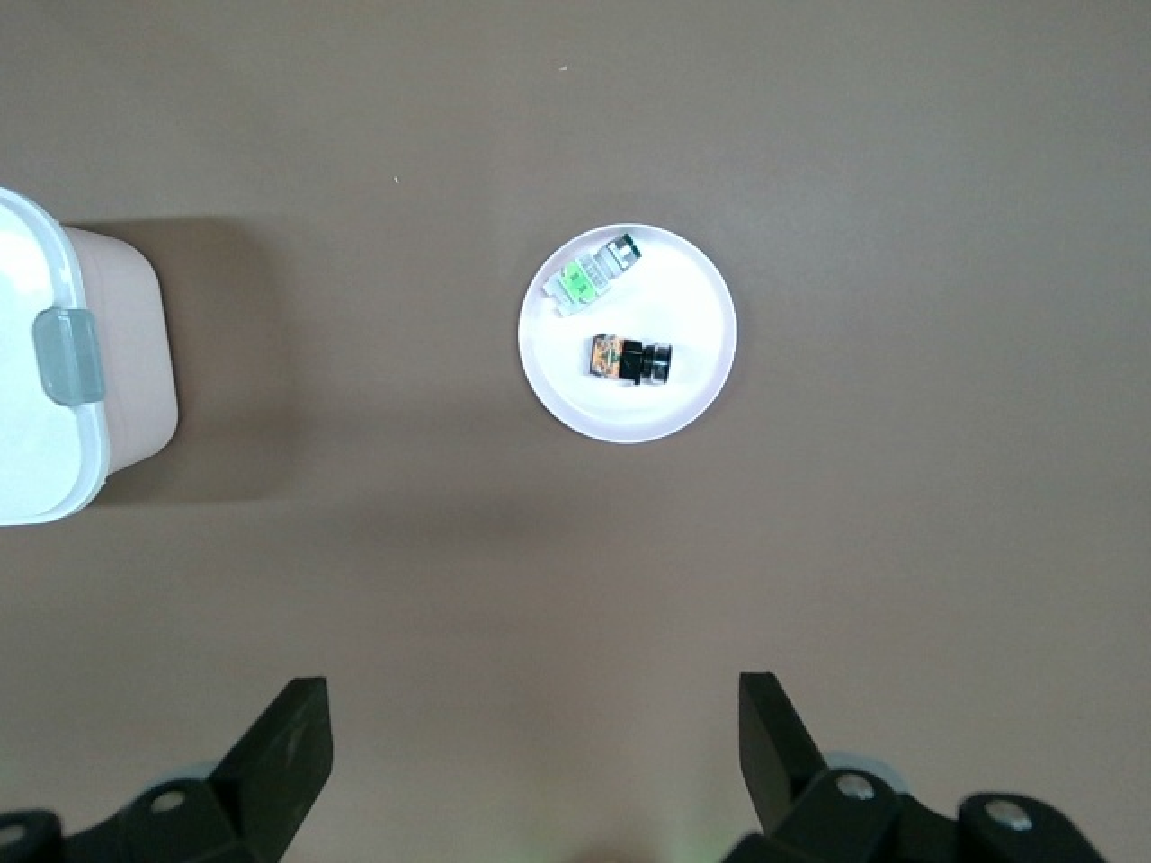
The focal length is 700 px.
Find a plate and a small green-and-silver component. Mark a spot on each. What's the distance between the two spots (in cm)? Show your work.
Plate: pixel (669, 301), depth ≈ 59.6 cm
Small green-and-silver component: pixel (581, 279), depth ≈ 57.4 cm
Offset across the image ≈ 7.7 cm
Depth offset = 59.6 − 57.4 = 2.2 cm
Total distance = √(offset across the image² + depth offset²) = √(7.7² + 2.2²) = 8.0 cm
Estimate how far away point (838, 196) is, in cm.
57.8
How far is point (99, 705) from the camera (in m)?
0.700
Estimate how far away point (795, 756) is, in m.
0.115
